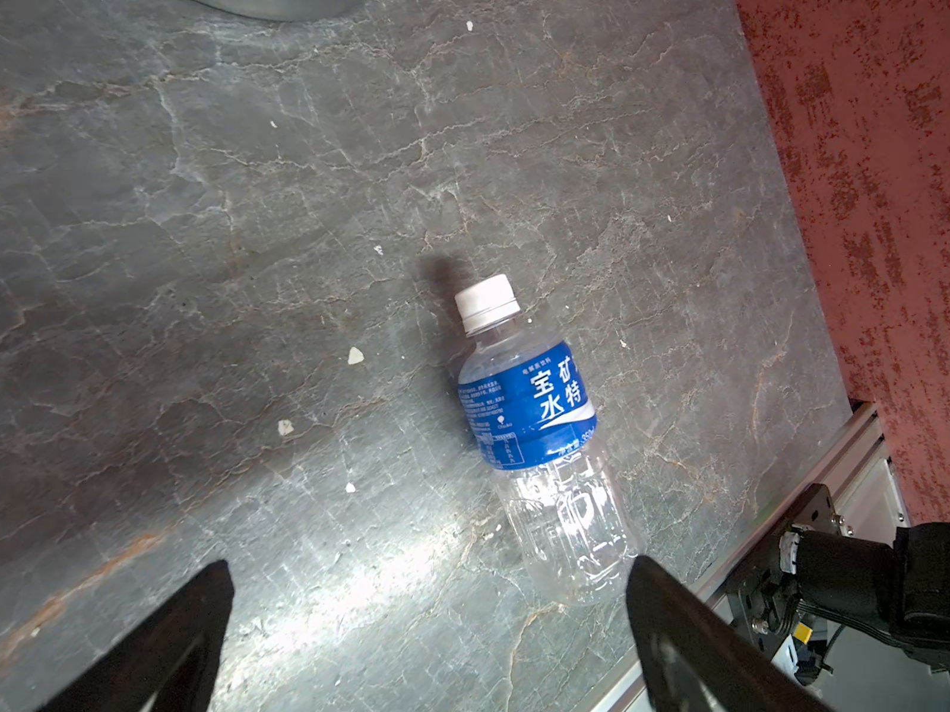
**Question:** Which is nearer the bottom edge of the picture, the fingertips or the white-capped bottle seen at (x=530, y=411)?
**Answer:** the fingertips

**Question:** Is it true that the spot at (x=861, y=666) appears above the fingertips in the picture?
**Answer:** no

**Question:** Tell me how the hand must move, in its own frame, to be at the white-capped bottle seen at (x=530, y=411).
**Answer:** right 2.0 inches, down 0.8 inches and forward 3.8 inches

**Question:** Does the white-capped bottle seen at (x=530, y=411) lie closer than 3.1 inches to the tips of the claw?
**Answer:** no

